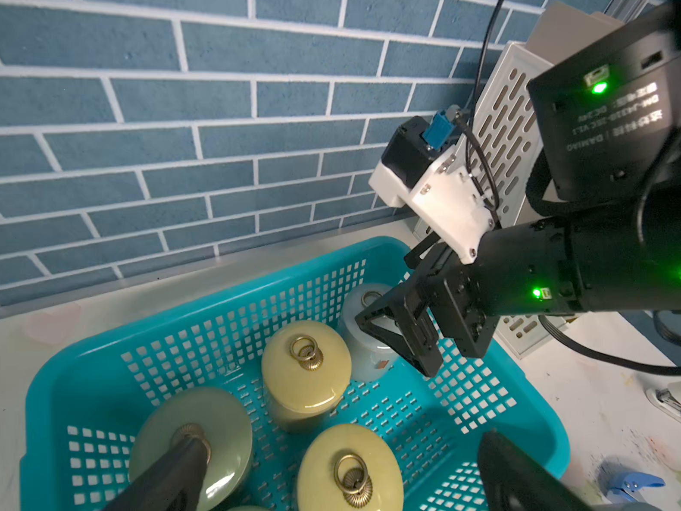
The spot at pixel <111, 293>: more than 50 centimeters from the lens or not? No.
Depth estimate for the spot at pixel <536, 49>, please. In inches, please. 12.7 inches.
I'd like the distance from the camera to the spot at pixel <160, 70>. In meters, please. 0.267 meters.
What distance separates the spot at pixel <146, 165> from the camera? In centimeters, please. 31.4 centimeters.
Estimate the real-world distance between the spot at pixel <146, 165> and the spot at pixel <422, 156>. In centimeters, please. 29.1 centimeters.
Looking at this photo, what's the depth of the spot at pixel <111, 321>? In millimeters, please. 335 millimeters.
